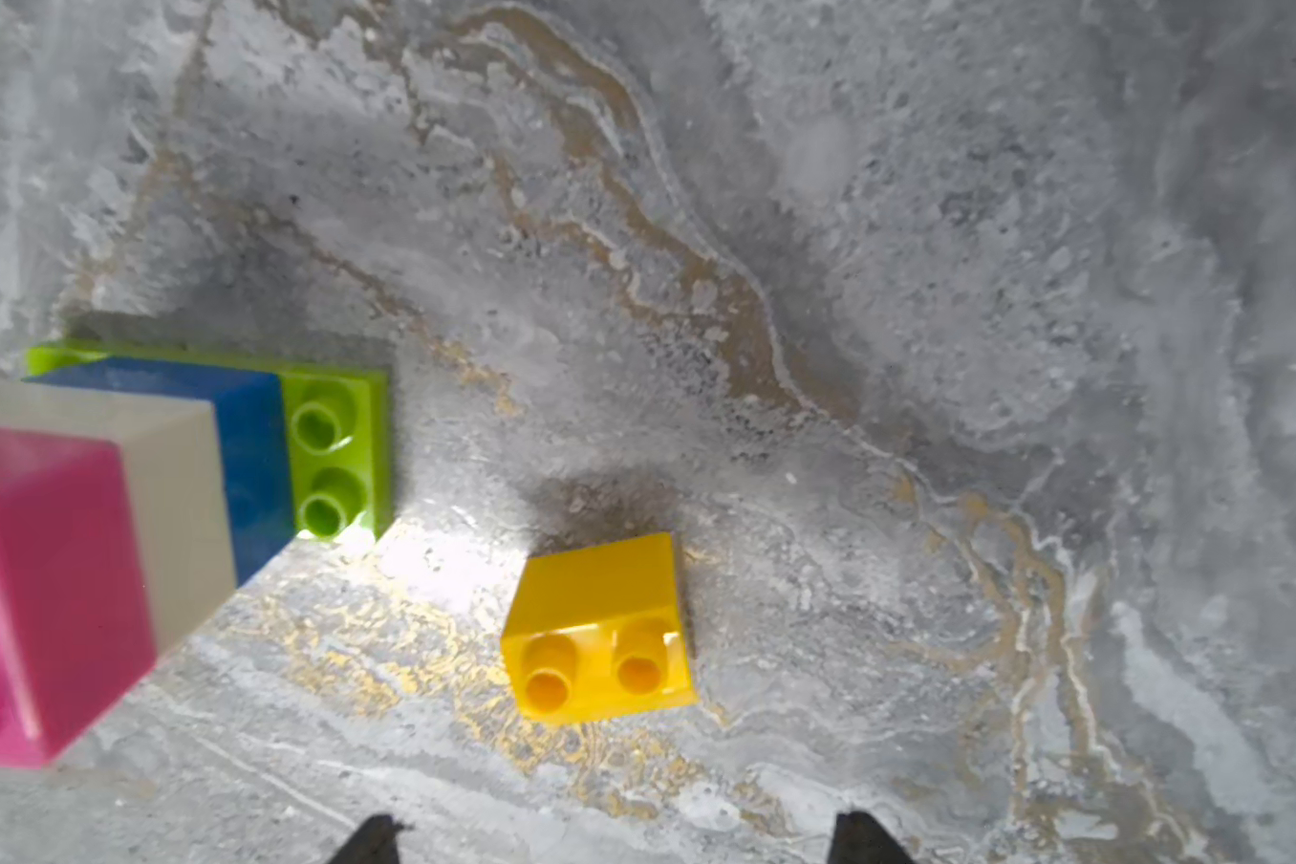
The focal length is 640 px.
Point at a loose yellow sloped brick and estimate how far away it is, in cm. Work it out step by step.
Position in the image: (599, 627)
Edges: (499, 650), (682, 617)
Size in the image = √((682 - 499)² + (650 - 617)²) = 186 px
Physical size ≈ 3.3 cm
Distance = focal length · physical size / size in the image = 640 · 3.3 / 186 = 11.4 cm
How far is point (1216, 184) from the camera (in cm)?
11.0
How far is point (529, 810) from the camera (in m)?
0.162
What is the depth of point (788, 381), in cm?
12.4
